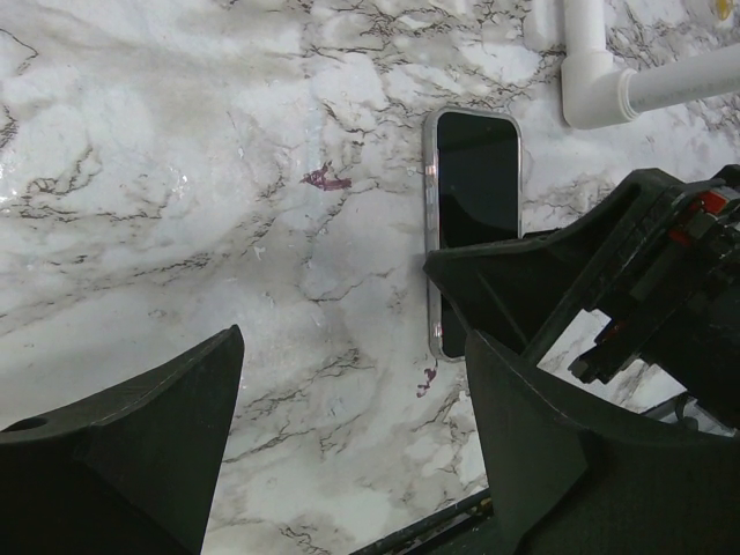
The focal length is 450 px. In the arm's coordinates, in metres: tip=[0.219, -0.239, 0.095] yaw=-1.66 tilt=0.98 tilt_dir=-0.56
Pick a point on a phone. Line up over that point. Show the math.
Phone: at (471, 145)
Spot straight below the gripper: (263, 316)
Offset right in the picture: about 0.124 m
Offset up in the picture: about 0.097 m
Picture right, in the arm's axes = (cos(yaw), sin(yaw)) = (cos(-1.66), sin(-1.66)) = (-0.089, -0.996)
Picture up, in the arm's axes = (-sin(yaw), cos(yaw)) = (0.996, -0.089)
Move = offset right * picture right + offset up * picture up = 0.124 * (-0.089, -0.996) + 0.097 * (0.996, -0.089) = (0.086, -0.132) m
New position = tip + move = (0.219, -0.239) + (0.086, -0.132) = (0.305, -0.371) m
Distance to move = sqrt(0.086^2 + (-0.132)^2) = 0.158 m
Lined up already (within 0.02 m)? 0.158 >= 0.02, so no
